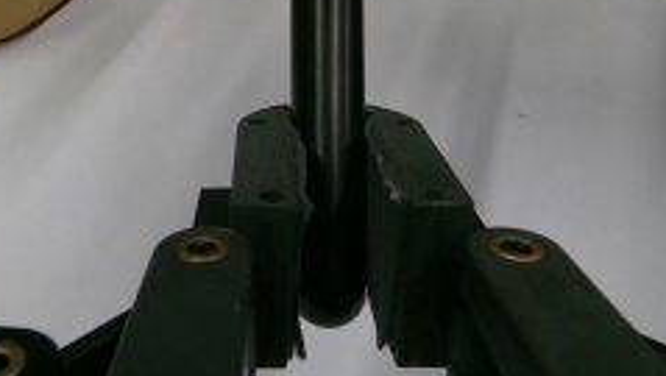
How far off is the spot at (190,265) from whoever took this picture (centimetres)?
roughly 7.0 centimetres
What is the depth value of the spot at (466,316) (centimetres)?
roughly 7.9 centimetres
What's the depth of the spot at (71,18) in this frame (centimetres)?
roughly 21.7 centimetres
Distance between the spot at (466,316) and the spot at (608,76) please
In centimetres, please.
roughly 18.3 centimetres
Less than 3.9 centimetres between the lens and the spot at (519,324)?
no
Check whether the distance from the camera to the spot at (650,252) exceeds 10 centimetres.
yes
